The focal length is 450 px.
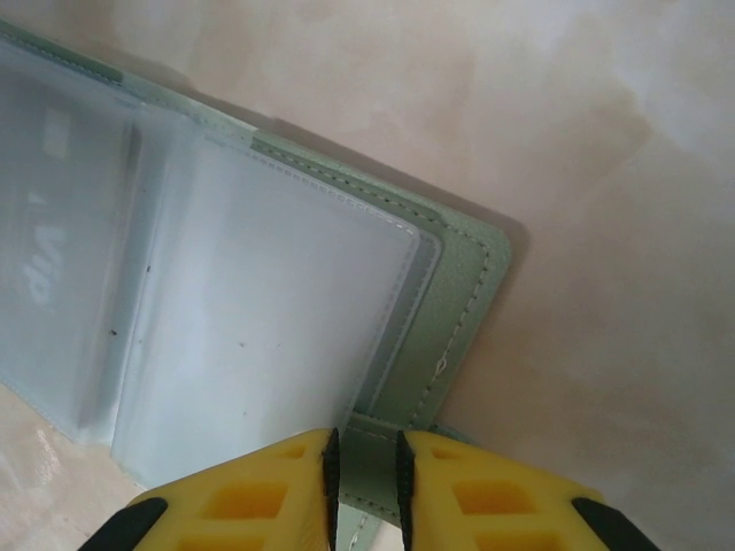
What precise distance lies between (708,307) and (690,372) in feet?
0.038

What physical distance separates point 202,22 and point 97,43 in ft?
0.114

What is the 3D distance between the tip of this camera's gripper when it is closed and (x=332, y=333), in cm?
2.6

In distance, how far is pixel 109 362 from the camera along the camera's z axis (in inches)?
4.69

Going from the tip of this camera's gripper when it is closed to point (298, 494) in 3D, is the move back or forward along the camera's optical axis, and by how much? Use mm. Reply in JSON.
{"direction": "back", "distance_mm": 29}

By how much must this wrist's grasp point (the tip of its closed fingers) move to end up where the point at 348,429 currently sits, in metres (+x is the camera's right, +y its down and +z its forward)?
(-0.005, -0.003, 0.003)

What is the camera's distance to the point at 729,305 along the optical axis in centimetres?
7.2

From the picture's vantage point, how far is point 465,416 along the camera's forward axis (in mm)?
92

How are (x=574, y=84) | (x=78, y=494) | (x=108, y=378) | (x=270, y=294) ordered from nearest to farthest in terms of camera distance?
(x=574, y=84) < (x=270, y=294) < (x=108, y=378) < (x=78, y=494)

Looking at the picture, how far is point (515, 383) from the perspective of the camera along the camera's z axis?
8.7cm

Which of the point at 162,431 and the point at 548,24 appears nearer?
the point at 548,24

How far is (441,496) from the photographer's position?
0.210 ft

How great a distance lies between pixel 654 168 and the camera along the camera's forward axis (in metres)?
0.072

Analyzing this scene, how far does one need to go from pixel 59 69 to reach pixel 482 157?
0.341ft

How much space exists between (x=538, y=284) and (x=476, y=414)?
2.9 cm

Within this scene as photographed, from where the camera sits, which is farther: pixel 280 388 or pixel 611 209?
pixel 280 388

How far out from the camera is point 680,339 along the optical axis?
0.075 meters

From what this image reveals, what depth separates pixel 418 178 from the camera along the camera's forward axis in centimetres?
8.8

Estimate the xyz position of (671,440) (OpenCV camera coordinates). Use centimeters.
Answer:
(5.3, 2.8, 7.8)

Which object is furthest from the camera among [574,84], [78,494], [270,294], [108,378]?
[78,494]

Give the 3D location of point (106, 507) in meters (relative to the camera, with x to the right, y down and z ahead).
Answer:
(-0.085, 0.074, 0.145)

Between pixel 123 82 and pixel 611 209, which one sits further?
pixel 123 82

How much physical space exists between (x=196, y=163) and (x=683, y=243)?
0.096m

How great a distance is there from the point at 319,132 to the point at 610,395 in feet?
0.249

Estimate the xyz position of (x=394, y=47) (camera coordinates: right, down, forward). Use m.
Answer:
(0.005, -0.044, 0.086)

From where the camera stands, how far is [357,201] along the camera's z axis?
3.55 inches

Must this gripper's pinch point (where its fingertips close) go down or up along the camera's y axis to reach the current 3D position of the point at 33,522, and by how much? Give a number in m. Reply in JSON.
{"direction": "down", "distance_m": 0.053}
